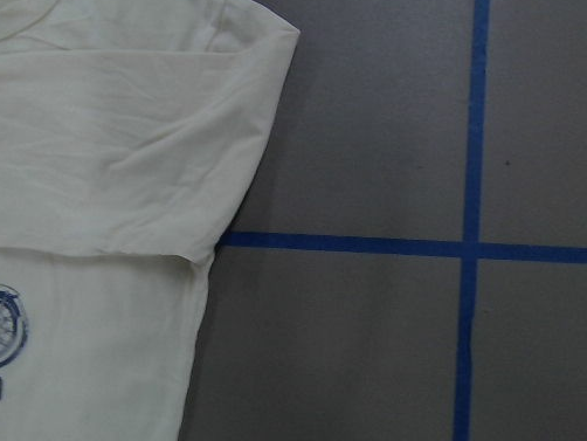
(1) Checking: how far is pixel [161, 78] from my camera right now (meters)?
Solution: 0.359 meters
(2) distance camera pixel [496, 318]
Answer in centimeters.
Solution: 33.8 centimeters
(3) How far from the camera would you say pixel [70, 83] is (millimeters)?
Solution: 362 millimeters
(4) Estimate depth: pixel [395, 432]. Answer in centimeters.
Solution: 33.4 centimeters
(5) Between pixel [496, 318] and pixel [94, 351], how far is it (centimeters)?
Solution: 25.6 centimeters
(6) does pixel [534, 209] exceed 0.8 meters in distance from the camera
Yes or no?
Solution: No
